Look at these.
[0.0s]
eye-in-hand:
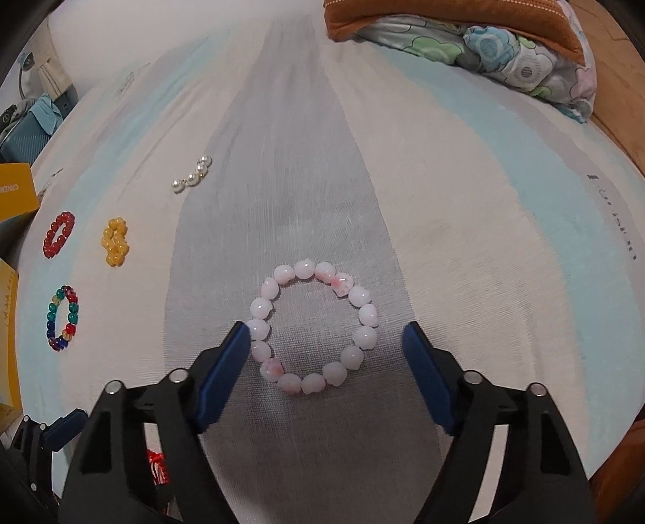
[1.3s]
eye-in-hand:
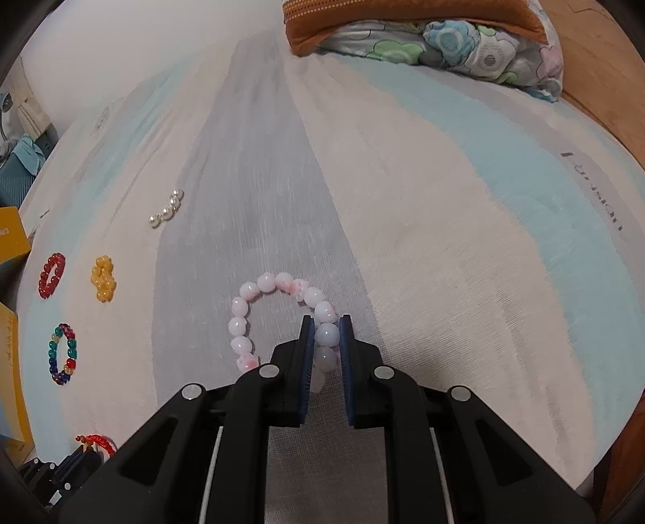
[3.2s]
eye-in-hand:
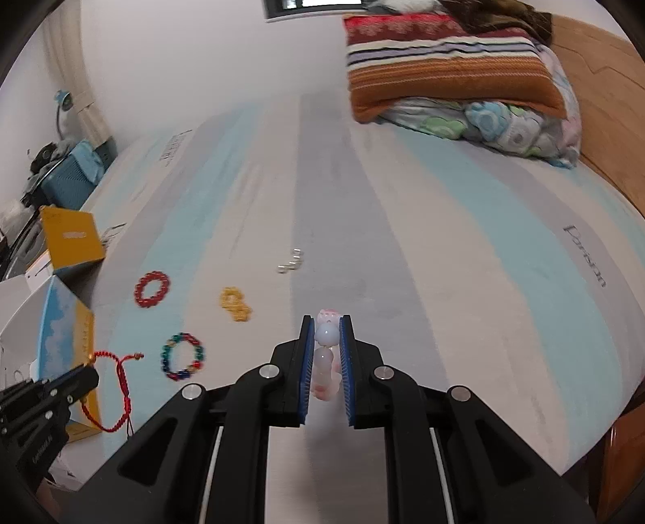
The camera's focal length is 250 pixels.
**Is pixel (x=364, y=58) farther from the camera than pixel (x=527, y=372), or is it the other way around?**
pixel (x=364, y=58)

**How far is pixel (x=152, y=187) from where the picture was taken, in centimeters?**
63.3 cm

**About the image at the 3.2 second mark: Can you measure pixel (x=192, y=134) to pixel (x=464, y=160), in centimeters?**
99.7 cm

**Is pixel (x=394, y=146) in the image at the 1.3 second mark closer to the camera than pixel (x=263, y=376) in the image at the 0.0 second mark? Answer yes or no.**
no

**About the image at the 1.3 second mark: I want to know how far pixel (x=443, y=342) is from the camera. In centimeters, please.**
12.7 cm

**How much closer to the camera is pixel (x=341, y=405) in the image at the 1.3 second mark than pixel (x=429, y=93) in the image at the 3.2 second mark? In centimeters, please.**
42.2 cm

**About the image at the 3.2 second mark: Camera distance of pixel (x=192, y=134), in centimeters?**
84.4 cm

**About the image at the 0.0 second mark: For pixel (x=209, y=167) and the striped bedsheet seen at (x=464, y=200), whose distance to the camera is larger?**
pixel (x=209, y=167)

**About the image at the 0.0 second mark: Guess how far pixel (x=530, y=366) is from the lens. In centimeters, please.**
10.7 cm

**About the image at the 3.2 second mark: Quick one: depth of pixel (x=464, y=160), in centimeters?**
50.7 cm

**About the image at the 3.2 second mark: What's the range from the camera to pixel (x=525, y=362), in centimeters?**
19.6 cm

